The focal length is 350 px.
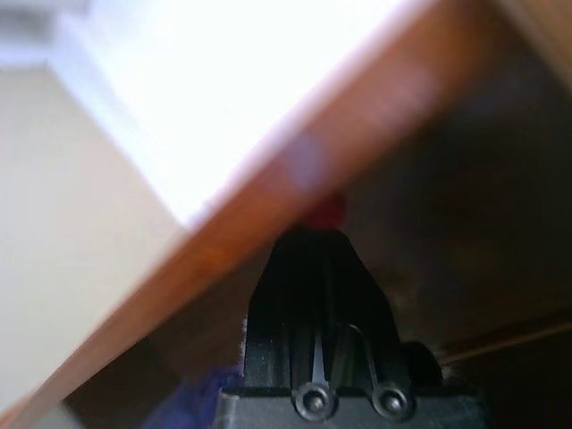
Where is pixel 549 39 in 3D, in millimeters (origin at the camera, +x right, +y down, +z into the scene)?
(116, -75, 151)

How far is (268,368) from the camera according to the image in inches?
2.75

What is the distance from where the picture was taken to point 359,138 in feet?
0.46

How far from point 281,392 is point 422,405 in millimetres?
24

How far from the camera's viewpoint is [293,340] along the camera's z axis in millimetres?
74

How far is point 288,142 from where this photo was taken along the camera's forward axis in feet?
0.35

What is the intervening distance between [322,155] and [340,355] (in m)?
0.08

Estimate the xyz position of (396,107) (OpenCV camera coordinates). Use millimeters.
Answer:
(46, -42, 141)

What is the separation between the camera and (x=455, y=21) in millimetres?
129

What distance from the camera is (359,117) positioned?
13.7cm

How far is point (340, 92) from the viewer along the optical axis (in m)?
0.13

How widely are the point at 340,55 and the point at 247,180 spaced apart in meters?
0.14

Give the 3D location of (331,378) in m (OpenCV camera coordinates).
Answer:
(0.010, 0.033, 0.070)

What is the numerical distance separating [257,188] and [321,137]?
26 millimetres

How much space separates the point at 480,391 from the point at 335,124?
9.6 cm

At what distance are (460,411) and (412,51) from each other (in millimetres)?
118

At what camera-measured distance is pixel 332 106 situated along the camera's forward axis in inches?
4.87

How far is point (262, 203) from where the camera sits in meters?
0.11
